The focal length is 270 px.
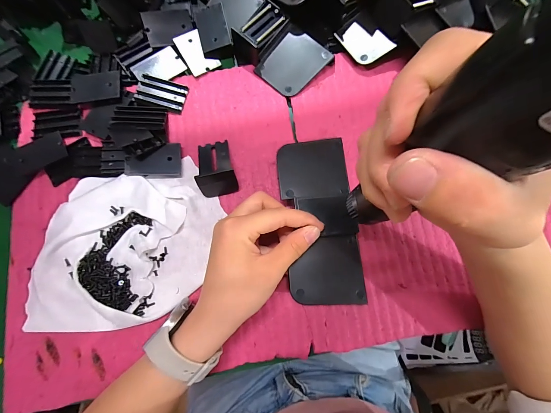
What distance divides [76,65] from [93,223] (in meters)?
0.204

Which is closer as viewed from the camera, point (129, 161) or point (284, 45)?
point (129, 161)

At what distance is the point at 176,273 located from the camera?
27.7 centimetres

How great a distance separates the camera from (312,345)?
10.32 inches

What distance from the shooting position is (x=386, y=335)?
0.856 ft

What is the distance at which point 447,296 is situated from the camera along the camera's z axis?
267mm

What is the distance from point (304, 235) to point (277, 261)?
0.033 meters

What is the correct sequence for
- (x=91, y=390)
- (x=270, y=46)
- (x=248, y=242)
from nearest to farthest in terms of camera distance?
(x=248, y=242)
(x=91, y=390)
(x=270, y=46)

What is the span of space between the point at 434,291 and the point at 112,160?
353mm

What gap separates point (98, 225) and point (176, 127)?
13.3cm

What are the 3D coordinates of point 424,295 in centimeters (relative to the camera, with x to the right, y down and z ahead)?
(14.6, 8.7, 26.9)

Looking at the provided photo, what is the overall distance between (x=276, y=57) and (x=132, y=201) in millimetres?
228

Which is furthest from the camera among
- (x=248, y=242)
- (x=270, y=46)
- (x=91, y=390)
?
(x=270, y=46)

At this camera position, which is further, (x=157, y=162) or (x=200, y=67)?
(x=200, y=67)

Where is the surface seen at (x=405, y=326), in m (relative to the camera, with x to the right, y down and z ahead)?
(0.124, 0.115, 0.262)

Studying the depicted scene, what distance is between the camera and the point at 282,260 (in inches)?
8.87

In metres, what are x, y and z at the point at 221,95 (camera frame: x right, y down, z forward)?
(-0.063, -0.131, 0.322)

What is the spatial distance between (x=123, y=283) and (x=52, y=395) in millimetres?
119

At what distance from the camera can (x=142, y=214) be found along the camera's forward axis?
0.922 ft

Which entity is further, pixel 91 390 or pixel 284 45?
pixel 284 45

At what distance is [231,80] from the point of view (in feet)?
1.067

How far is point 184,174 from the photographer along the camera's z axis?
11.85 inches

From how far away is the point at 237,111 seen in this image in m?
0.317
